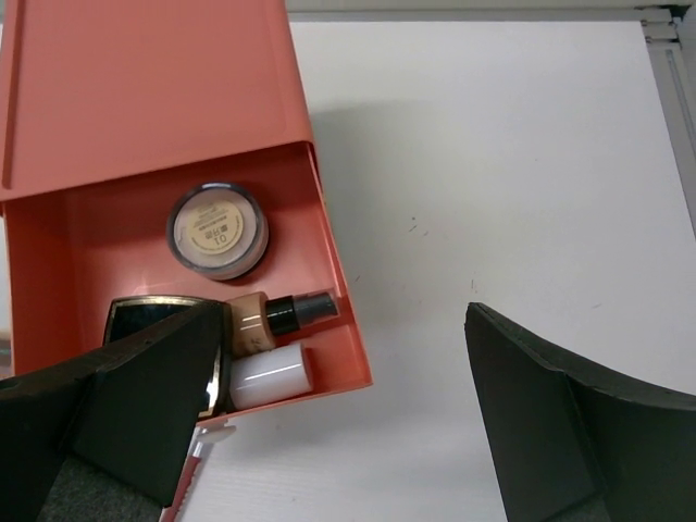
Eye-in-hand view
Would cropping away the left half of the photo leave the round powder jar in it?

no

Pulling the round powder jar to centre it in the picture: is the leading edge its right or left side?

right

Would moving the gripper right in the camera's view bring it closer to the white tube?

no

